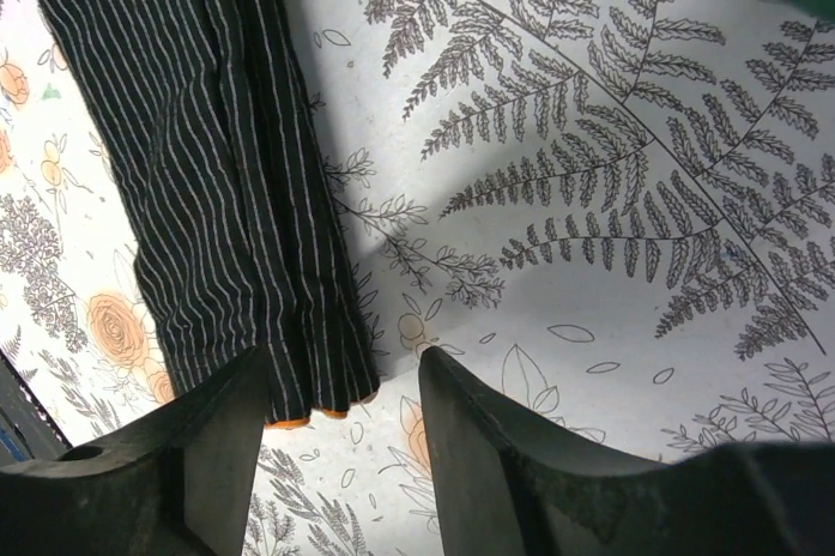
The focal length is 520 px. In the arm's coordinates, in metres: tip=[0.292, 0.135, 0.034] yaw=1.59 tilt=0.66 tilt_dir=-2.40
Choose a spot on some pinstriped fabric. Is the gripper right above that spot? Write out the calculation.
Pinstriped fabric: at (182, 66)
Where the gripper would land: (387, 313)
Offset right in the picture ≈ -0.066 m
Offset up in the picture ≈ 0.078 m
Picture right, in the arm's axes = (cos(yaw), sin(yaw)) = (cos(1.59), sin(1.59)) = (-0.019, 1.000)
Picture up, in the arm's axes = (-sin(yaw), cos(yaw)) = (-1.000, -0.019)
Move = offset right × picture right + offset up × picture up = -0.066 × (-0.019, 1.000) + 0.078 × (-1.000, -0.019) = (-0.077, -0.067) m
Goal = tip + move = (0.292, 0.135) + (-0.077, -0.067) = (0.215, 0.068) m
Distance to move = √((-0.077)² + (-0.067)²) = 0.102 m
Lined up (within 0.02 m)? 0.102 ≥ 0.02, so no
